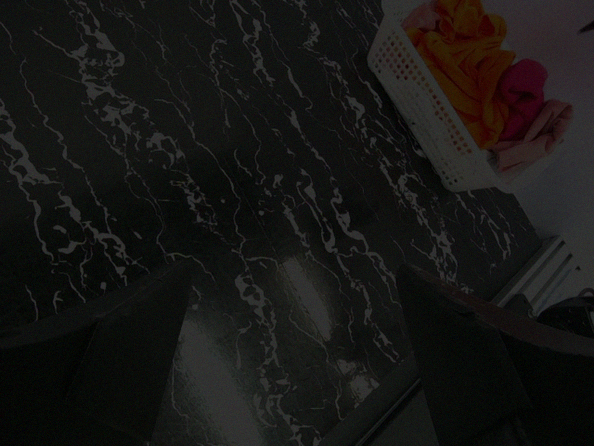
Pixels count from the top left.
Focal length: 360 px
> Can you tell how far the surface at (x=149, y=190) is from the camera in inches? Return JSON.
{"estimate_in": 15.5}
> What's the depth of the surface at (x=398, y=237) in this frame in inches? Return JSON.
{"estimate_in": 21.0}
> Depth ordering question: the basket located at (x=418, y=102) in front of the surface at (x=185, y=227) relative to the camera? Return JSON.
{"estimate": false}
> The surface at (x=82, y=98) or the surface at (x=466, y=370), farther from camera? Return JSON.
{"estimate": "surface at (x=82, y=98)"}
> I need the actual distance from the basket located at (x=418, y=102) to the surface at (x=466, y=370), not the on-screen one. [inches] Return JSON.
{"estimate_in": 21.5}
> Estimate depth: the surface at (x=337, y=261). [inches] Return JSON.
{"estimate_in": 18.6}
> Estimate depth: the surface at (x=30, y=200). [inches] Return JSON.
{"estimate_in": 13.4}
